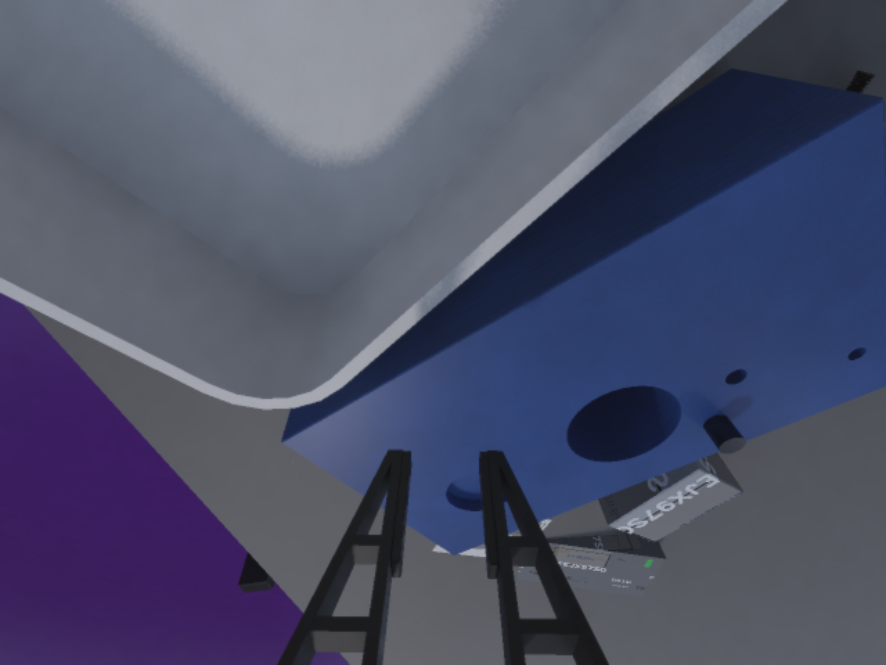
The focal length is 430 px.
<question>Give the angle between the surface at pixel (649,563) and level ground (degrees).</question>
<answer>about 11 degrees</answer>
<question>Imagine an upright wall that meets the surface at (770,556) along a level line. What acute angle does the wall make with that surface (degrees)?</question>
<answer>about 90 degrees</answer>
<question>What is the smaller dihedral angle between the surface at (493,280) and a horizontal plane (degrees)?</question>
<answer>about 90 degrees</answer>
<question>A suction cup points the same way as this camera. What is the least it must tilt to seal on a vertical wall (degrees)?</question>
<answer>about 53 degrees</answer>
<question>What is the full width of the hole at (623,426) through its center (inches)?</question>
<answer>about 2 inches</answer>
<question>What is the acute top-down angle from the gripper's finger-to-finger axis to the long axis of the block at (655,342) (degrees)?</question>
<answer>about 34 degrees</answer>
